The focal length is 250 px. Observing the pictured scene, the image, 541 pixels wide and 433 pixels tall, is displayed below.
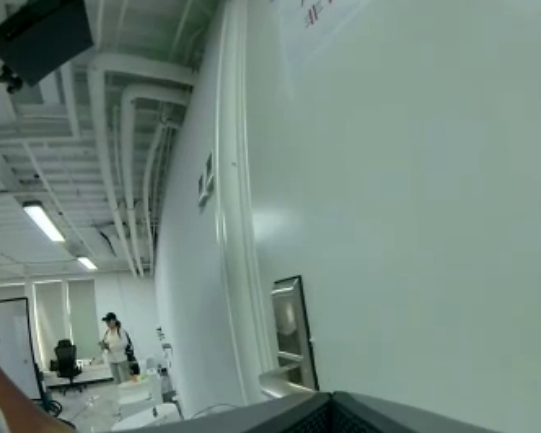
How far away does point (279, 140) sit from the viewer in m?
0.367

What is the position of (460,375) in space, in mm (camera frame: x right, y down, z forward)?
(125, 103, 109)

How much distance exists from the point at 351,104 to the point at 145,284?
4.827 meters

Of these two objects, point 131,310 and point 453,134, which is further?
point 131,310

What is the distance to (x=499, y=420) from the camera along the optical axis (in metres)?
0.075

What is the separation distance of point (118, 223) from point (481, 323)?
3.000m

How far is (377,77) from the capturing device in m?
0.208

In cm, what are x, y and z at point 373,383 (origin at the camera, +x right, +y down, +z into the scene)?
(9.0, 15.2, 17.7)

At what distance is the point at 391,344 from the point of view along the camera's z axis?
6.56 inches

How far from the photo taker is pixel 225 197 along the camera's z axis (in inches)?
19.99

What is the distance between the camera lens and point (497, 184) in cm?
11.0

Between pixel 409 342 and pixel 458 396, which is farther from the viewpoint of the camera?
pixel 409 342

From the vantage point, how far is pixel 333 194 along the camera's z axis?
9.96 inches

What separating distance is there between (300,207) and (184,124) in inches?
47.74

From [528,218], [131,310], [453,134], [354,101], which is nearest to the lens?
[528,218]

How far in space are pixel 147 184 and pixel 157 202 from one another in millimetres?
536

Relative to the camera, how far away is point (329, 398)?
77 mm
